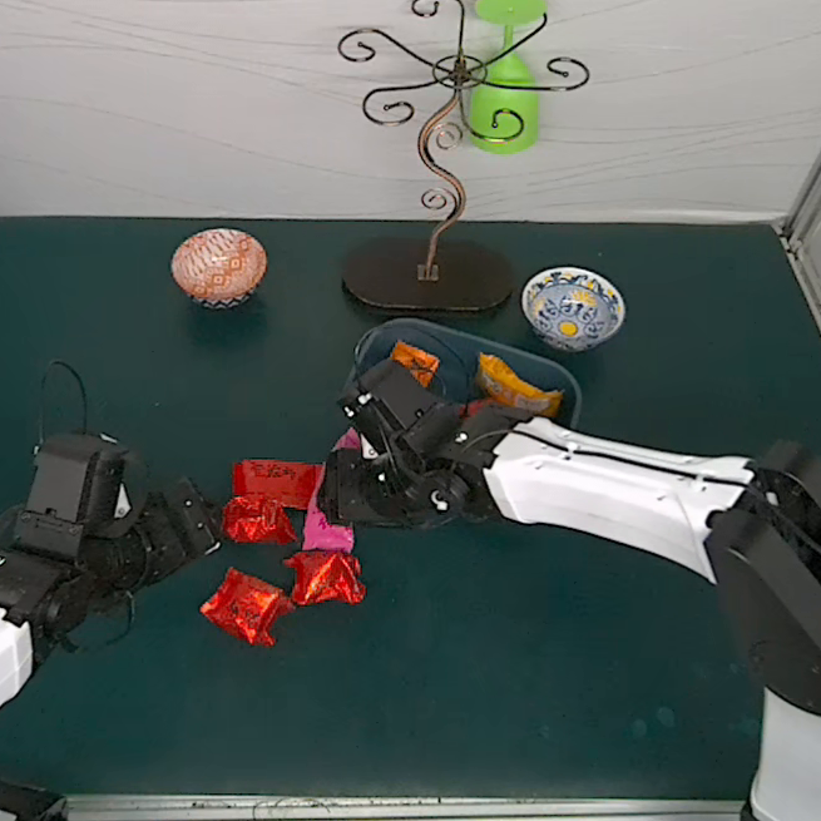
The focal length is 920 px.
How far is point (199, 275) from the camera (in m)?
1.175
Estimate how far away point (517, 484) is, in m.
0.637
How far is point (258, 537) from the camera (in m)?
0.923
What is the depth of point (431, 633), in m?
0.891
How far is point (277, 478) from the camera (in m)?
0.988
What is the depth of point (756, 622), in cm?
50.1
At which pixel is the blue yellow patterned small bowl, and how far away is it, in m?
(580, 308), 1.135 m
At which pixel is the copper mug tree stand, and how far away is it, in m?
(426, 275), 1.171 m
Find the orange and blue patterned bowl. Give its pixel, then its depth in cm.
(218, 266), 117.7 cm
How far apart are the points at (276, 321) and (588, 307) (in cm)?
39.5
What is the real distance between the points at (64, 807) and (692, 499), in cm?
51.6
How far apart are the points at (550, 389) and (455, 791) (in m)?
0.412
